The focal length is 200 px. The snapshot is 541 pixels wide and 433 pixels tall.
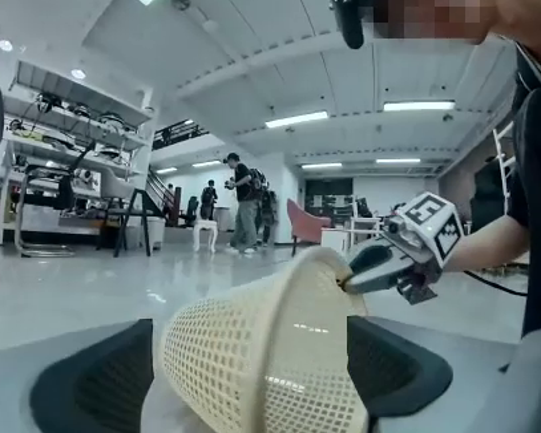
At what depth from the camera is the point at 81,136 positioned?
6.160 feet

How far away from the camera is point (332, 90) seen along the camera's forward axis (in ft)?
10.62

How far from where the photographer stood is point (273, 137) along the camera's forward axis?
516.0cm

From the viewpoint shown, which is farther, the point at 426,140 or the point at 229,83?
the point at 426,140

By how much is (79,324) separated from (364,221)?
13.986 ft

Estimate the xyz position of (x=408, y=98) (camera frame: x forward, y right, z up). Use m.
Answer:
(3.085, 2.587, 2.178)

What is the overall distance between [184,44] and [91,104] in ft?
5.05

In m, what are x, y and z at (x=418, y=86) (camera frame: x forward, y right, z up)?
(2.735, 2.559, 2.220)

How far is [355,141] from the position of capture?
5.11 meters

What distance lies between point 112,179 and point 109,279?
1033mm

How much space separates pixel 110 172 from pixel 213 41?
7.584 ft

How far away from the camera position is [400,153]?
17.410 feet

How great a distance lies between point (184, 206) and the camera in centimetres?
616.0

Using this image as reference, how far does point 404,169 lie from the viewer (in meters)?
5.84

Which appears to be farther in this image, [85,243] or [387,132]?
[387,132]

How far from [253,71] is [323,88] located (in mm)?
1298

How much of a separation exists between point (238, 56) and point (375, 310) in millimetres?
3419

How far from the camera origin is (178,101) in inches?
133.51

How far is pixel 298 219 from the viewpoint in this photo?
302.7 centimetres

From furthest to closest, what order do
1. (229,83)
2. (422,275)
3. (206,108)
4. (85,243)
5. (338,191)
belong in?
(338,191) > (206,108) > (229,83) > (85,243) > (422,275)

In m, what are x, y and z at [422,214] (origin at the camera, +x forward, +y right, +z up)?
(0.257, 0.219, 0.004)

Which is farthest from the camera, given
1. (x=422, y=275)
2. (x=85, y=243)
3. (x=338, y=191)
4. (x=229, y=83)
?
(x=338, y=191)

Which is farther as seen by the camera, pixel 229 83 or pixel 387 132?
pixel 387 132
